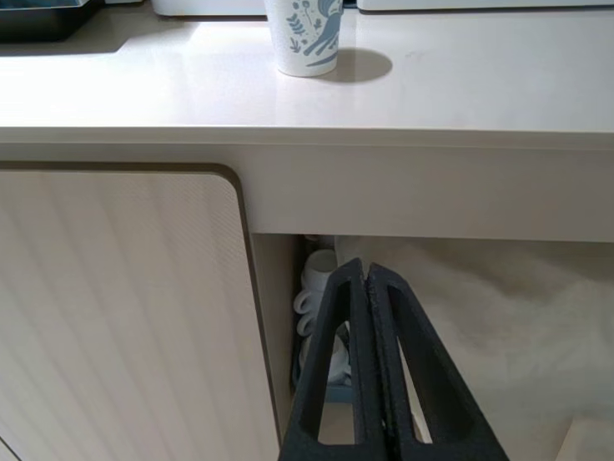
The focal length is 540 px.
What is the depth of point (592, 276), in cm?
68.1
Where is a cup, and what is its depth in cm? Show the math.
Position in the image: (304, 27)
Edges: (271, 36), (339, 36)
Apparent size = 339 - 271 = 68 px
Physical size: about 5.5 cm
Depth = focal length * physical size / apparent size = 540 * 5.5 / 68 = 43.7 cm
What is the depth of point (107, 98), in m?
0.446
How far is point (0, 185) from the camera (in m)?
0.453
